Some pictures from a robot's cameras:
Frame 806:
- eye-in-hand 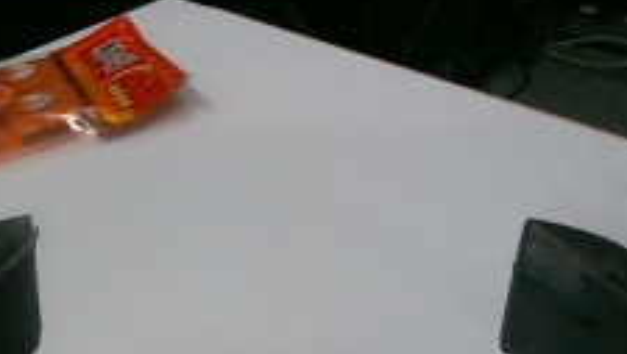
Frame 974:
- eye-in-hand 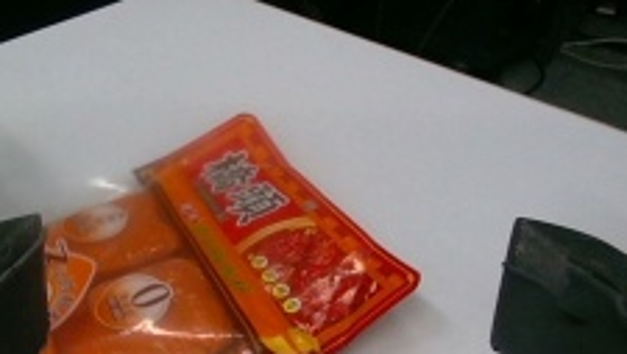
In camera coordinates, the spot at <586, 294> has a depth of 80 millimeters.
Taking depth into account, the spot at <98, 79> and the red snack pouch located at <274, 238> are 272 millimeters apart.
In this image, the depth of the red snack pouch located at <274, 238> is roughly 318 millimeters.
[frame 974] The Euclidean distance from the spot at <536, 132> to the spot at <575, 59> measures 1658 millimeters.
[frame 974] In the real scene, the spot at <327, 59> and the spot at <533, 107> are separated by 165 millimeters, point to point.
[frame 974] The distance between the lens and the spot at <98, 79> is 504 millimeters.
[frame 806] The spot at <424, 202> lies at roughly 387 millimeters from the camera.
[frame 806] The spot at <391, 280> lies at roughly 332 millimeters from the camera.
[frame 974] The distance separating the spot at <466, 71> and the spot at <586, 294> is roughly 1731 millimeters.
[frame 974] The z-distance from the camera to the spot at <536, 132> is 442 millimeters.
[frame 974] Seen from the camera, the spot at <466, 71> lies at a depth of 1746 millimeters.
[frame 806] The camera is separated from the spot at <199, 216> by 378 millimeters.
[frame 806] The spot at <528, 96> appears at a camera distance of 1792 millimeters.
